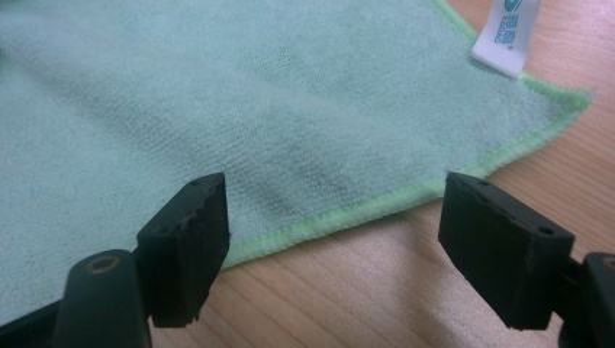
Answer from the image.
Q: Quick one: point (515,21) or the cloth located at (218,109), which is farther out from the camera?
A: point (515,21)
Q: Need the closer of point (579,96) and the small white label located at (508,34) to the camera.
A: point (579,96)
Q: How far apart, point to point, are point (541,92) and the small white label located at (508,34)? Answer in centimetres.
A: 4.7 centimeters
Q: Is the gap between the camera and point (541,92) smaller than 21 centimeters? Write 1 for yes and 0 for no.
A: 1
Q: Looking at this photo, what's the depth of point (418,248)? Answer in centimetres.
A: 11.4 centimeters
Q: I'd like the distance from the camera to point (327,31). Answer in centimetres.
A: 15.3 centimeters
